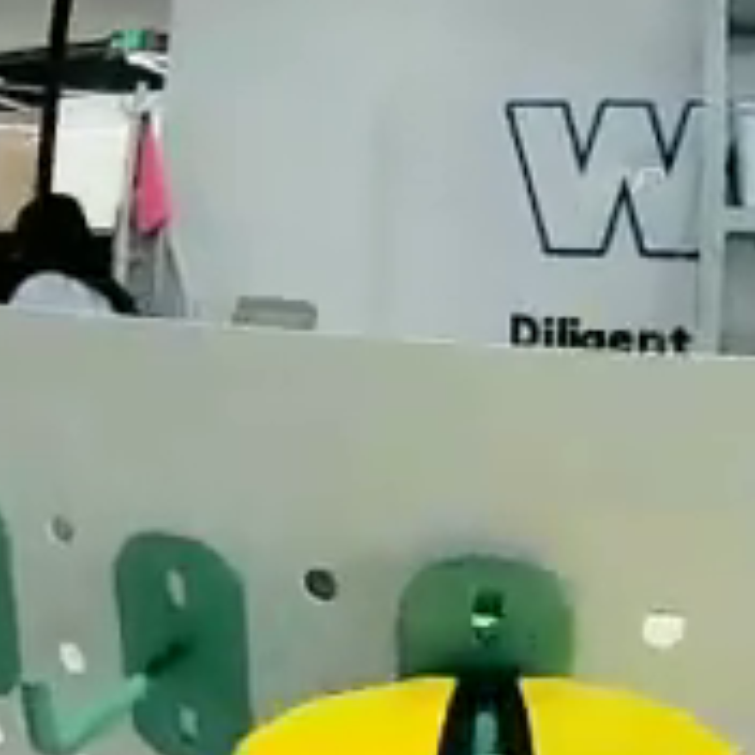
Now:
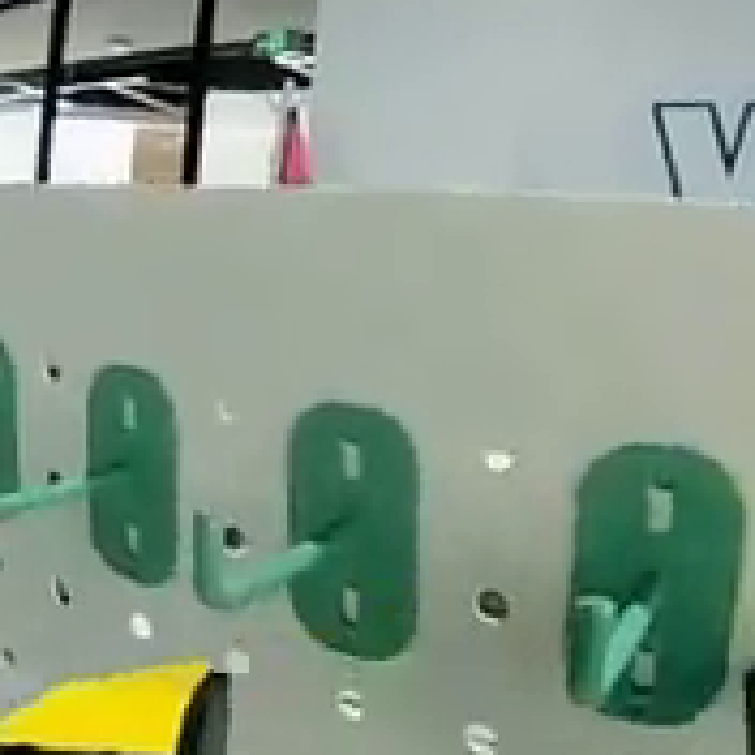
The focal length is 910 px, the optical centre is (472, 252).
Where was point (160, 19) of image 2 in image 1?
[16, 19]
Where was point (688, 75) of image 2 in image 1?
[542, 74]
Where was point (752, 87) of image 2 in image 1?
[606, 86]
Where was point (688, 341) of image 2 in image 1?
[504, 478]
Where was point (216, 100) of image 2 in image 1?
[71, 101]
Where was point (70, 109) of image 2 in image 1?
out of view
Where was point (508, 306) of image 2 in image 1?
[323, 439]
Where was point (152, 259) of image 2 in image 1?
out of view
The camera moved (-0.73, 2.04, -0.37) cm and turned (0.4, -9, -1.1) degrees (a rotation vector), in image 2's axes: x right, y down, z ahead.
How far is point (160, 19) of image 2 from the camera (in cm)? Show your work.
In image 1: (16, 19)
Lens distortion: too large to triangulate
Estimated depth: about 401.9 cm
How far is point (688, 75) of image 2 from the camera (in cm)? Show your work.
In image 1: (542, 74)
Lens distortion: too large to triangulate
Estimated depth: about 259.2 cm
